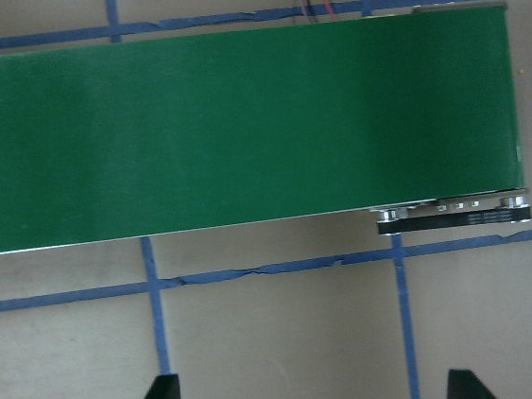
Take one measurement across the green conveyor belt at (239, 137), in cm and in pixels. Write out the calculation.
Real size ≈ 14.8 cm
Edge pixels: (228, 33), (248, 222)
Size in the image = √((248 − 228)² + (222 − 33)²) = 190 px
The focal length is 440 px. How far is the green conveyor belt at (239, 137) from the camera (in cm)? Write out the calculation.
Distance = focal length × real size / size in the image = 440 × 14.8 / 190 = 34.3 cm
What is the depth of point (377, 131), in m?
0.352
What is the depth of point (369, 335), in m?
0.434
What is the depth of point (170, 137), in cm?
34.3
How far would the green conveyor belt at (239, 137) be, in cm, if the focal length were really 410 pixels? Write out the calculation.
Distance = focal length × real size / size in the image = 410 × 14.8 / 190 = 31.9 cm
